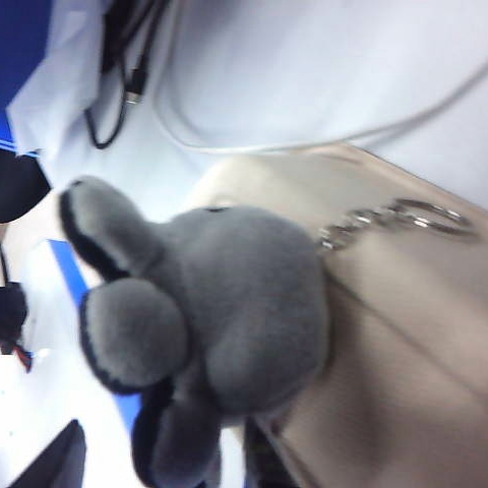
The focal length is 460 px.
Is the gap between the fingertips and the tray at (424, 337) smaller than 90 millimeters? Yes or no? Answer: Yes
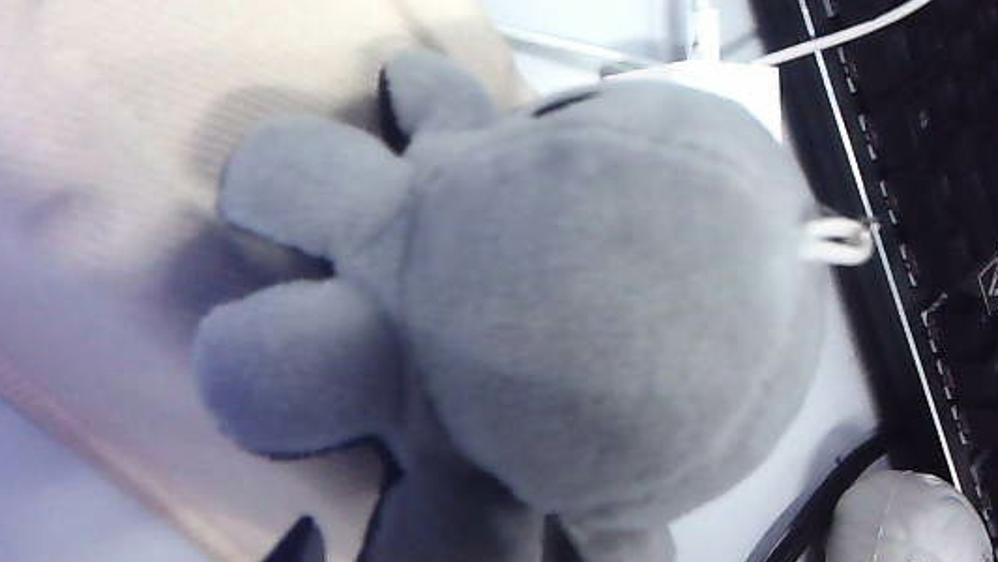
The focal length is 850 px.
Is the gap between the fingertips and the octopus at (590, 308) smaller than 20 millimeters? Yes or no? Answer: No
